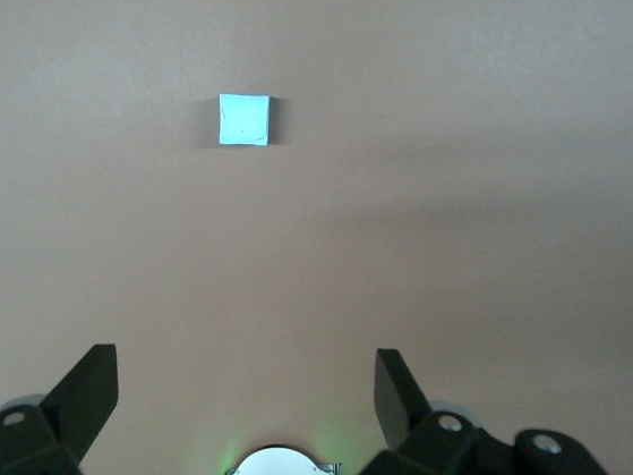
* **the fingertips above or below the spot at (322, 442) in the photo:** above
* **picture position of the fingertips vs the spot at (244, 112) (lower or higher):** lower
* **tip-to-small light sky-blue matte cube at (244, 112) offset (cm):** 2.7 to the left / 14.5 up / 39.0 forward
